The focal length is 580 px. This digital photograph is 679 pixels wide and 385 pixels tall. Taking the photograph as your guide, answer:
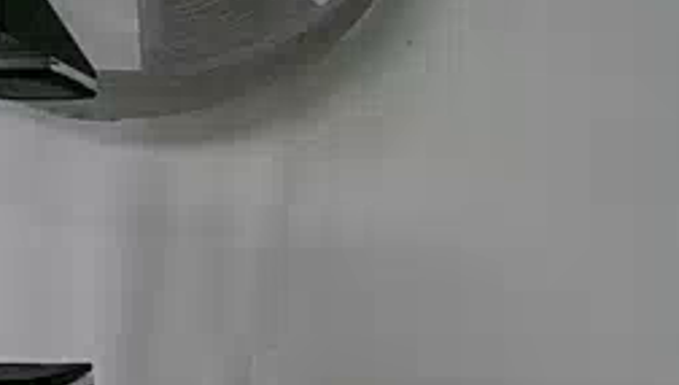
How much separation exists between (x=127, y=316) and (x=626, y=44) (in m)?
0.32

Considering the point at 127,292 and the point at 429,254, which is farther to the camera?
the point at 429,254

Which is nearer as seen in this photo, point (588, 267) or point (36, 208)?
point (36, 208)

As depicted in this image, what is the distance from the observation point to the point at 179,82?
25.1 cm

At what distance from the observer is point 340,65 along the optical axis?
0.31m

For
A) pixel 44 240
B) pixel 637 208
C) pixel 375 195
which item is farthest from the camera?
pixel 637 208

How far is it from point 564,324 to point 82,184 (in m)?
0.27

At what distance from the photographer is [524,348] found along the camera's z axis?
1.043 feet

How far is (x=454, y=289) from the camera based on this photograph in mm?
312

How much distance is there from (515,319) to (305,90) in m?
0.17

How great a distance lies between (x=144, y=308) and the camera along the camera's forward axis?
0.900ft

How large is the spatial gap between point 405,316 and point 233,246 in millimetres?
97

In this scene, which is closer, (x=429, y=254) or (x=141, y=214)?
(x=141, y=214)

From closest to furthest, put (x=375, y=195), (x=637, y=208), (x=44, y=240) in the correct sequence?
(x=44, y=240), (x=375, y=195), (x=637, y=208)

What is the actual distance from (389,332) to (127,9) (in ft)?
0.68

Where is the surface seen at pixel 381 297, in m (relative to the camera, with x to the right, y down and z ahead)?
(0.022, 0.055, 0.302)

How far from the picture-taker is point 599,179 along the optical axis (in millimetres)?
342

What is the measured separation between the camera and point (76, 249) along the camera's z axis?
0.889 ft

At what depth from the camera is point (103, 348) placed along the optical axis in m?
0.27

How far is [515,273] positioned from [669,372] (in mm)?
119

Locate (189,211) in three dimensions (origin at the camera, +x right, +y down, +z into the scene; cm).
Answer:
(-7.3, 1.0, 28.5)

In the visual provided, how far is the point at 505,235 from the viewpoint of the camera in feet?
1.06

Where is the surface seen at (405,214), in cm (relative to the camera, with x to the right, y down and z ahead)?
(3.5, 1.2, 31.1)
